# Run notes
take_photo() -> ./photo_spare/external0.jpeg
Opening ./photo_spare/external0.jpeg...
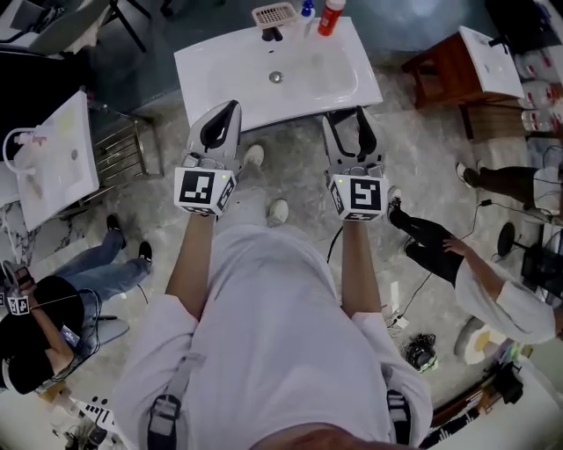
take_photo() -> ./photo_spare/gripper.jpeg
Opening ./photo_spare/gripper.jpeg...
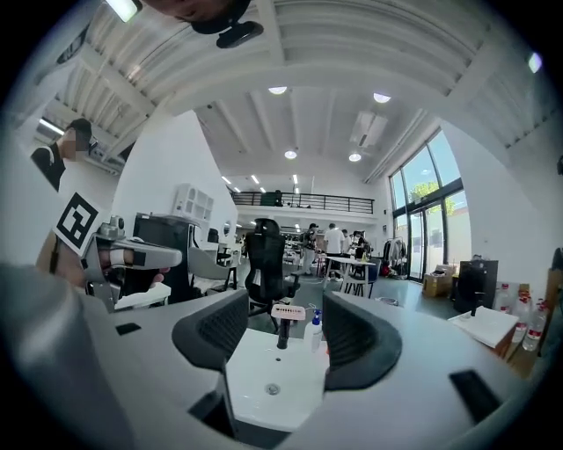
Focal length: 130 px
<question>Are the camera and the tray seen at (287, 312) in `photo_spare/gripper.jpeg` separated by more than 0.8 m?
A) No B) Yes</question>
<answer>A) No</answer>
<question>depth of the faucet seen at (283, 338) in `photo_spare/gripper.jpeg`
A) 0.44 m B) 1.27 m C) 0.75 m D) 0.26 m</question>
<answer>A) 0.44 m</answer>
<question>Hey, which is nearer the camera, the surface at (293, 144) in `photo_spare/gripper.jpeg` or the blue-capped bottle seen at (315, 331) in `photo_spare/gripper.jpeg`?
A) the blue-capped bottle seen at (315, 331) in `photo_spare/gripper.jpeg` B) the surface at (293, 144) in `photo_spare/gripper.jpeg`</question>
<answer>A) the blue-capped bottle seen at (315, 331) in `photo_spare/gripper.jpeg`</answer>
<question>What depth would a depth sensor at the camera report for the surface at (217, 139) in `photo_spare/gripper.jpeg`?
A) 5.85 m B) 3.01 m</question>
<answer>A) 5.85 m</answer>
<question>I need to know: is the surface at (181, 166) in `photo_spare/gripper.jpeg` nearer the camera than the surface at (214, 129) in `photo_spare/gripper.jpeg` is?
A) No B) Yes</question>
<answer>B) Yes</answer>
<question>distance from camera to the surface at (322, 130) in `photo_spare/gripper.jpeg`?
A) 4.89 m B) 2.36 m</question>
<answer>A) 4.89 m</answer>
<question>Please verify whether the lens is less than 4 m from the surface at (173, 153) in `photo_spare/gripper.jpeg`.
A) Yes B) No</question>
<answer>A) Yes</answer>
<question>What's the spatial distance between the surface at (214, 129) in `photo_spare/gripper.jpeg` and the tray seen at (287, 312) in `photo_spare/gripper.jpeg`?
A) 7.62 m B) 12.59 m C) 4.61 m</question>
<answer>A) 7.62 m</answer>
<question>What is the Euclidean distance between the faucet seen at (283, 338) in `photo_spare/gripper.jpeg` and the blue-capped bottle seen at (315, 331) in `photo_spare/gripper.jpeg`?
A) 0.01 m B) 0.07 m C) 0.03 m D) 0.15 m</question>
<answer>D) 0.15 m</answer>
